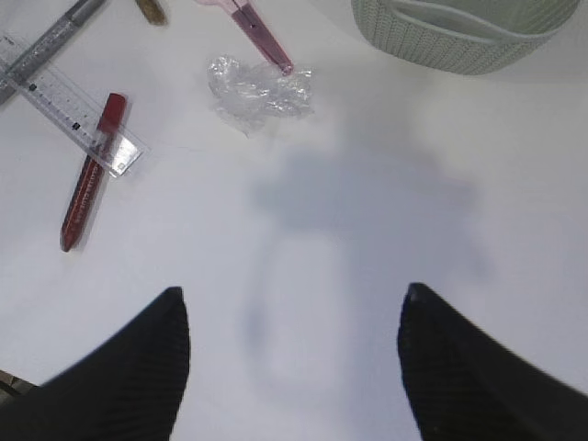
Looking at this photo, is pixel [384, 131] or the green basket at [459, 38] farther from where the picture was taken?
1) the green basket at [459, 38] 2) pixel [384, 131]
2)
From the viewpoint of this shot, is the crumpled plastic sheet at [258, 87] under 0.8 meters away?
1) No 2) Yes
2)
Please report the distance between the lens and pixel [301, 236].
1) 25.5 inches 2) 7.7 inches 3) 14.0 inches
3)
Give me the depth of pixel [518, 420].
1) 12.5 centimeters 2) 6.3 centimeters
2)
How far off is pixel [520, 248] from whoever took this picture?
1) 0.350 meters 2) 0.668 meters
1)
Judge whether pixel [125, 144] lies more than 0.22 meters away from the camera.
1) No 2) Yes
2)
